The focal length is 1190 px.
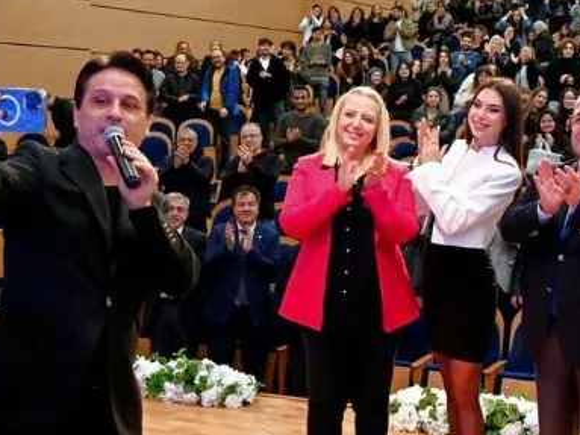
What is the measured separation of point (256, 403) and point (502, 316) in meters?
1.30

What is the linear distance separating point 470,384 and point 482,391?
6.06ft

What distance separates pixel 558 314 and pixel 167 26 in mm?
11231

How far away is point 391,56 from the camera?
43.4ft

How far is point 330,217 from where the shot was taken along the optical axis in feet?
10.8

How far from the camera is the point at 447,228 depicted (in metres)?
3.24

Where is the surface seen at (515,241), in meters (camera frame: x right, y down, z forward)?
(0.61, 0.06, 3.18)

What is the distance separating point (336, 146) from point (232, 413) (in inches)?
82.5

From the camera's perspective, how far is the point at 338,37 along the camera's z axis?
44.7ft

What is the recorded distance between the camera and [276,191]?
787 centimetres

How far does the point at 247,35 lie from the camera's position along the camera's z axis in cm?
1531

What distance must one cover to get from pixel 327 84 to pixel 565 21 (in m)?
4.12

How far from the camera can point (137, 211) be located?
7.05 ft

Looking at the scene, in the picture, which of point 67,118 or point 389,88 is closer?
point 67,118

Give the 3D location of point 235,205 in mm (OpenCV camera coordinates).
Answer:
(-250, -54, 5648)

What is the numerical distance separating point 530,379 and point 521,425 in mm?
417

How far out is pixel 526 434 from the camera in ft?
14.7

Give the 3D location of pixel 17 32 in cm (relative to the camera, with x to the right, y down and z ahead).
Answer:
(-244, -166, 1123)

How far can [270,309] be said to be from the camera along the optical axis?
5722 millimetres
